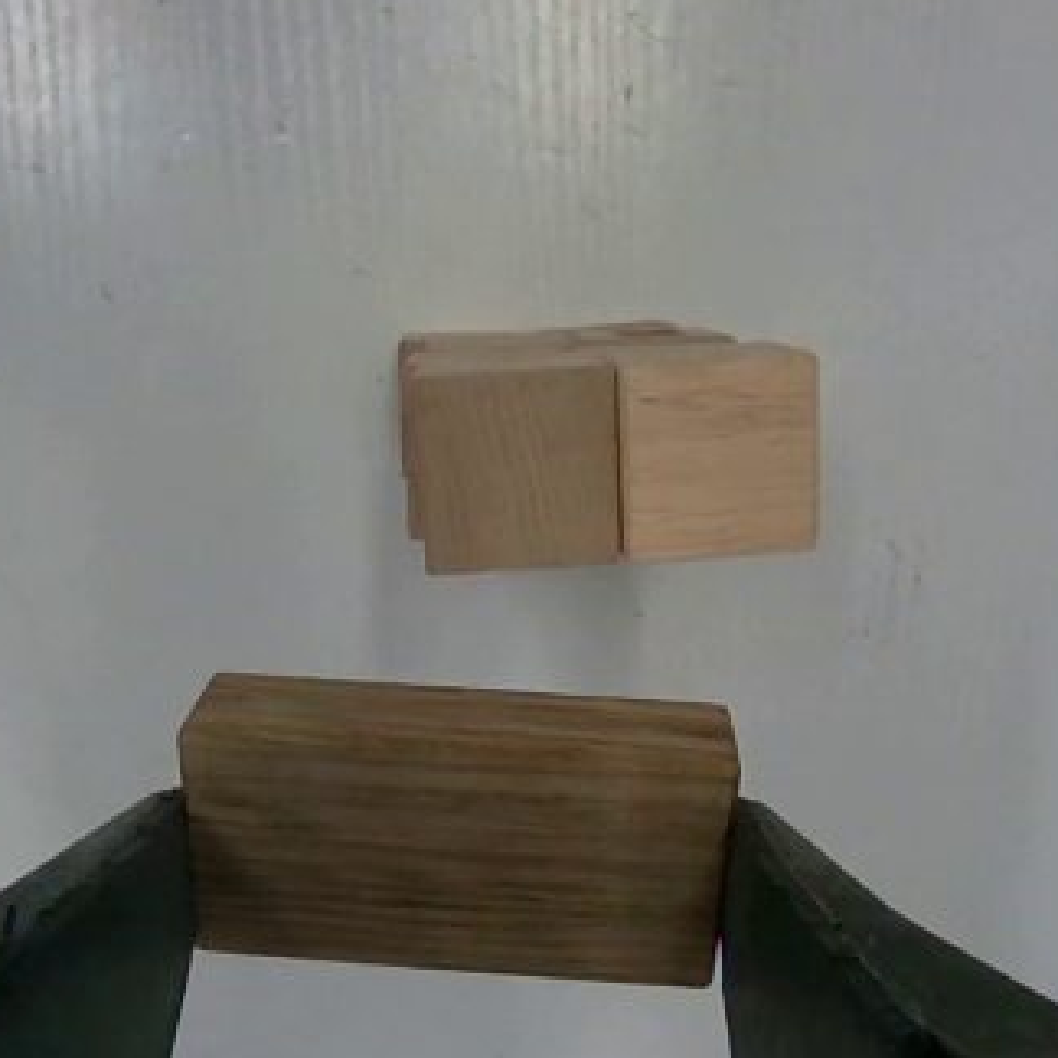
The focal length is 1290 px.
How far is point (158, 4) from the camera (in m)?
0.275
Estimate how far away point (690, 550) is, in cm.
19.3
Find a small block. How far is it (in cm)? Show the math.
Position in the image: (370, 824)
Edges: (192, 811), (723, 847)
Size in pixels = sqrt((723 - 192)**2 + (847 - 811)**2) = 532 px
True size ~ 5.7 cm
Depth = focal length * true size / size in pixels = 1290 * 5.7 / 532 = 13.8 cm
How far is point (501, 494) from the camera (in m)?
0.190
